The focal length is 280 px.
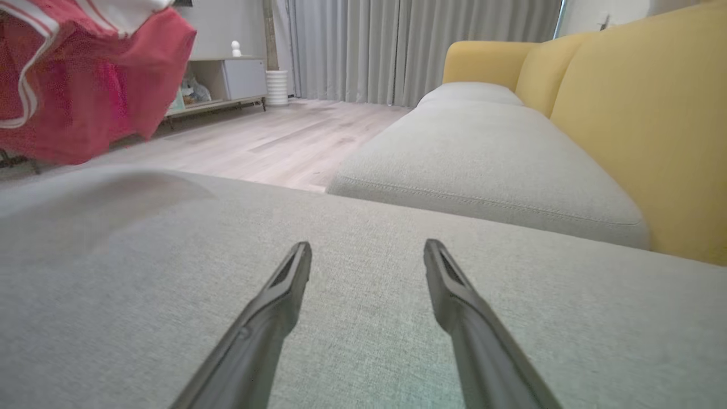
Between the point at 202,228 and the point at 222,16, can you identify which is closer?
the point at 202,228

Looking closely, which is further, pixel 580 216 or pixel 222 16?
pixel 222 16

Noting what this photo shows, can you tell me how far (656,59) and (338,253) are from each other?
78.5 cm

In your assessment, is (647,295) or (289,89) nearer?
(647,295)

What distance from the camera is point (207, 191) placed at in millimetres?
360

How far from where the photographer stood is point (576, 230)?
0.421 meters

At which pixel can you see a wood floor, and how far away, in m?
(272, 137), 2.019 m

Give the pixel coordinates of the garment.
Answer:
(85, 84)

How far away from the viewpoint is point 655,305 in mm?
201

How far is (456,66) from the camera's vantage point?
2364 millimetres

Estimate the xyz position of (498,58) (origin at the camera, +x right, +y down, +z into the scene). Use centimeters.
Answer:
(106.8, -133.8, 218.3)

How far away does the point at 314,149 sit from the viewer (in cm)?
180.0

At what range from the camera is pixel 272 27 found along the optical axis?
9.284 feet

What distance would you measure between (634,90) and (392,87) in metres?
3.049

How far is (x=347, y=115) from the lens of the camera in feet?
9.214

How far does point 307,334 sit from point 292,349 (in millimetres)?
12

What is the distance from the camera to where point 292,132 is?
2.151 metres

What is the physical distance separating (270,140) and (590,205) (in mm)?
1898

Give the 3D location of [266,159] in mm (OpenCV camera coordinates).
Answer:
(-557, -389, 1604)
